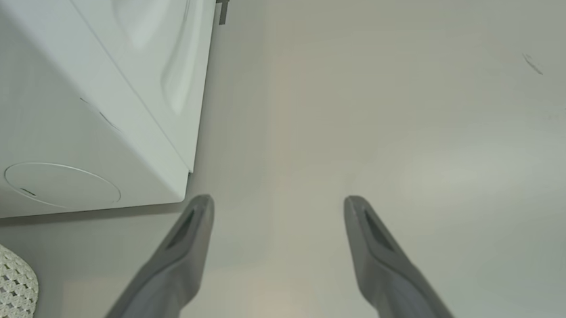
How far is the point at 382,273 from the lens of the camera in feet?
0.284

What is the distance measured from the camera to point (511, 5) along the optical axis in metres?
0.594

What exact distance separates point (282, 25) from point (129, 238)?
472 mm

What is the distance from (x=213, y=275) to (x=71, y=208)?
197 millimetres

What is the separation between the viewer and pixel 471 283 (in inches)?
12.86

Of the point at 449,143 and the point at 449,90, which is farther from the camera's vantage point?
the point at 449,90

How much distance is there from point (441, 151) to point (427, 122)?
52mm

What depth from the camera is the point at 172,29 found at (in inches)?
17.13

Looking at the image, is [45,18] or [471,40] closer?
[45,18]

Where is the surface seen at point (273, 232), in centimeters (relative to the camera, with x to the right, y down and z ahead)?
(-1.3, 8.9, 39.2)

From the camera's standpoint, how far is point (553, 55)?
1.671ft

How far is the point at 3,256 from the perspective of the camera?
332 millimetres

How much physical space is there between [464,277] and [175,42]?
43.5cm

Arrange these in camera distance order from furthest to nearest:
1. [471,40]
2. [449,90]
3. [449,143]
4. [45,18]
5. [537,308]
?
[471,40] > [449,90] > [449,143] > [537,308] > [45,18]

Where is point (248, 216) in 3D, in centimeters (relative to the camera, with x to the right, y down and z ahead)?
(-4.4, 7.2, 41.2)

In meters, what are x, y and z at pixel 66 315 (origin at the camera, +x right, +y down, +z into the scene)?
(-0.257, 0.184, 0.357)

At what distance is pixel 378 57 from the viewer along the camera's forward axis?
56.1 cm

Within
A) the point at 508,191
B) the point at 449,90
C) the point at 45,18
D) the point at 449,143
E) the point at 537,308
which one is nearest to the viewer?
the point at 45,18

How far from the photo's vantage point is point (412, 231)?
37.0 cm

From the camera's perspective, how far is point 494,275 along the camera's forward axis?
0.329 metres

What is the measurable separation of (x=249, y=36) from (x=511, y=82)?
43.3cm

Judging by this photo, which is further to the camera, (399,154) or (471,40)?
(471,40)

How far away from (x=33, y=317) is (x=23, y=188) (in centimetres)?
16.0
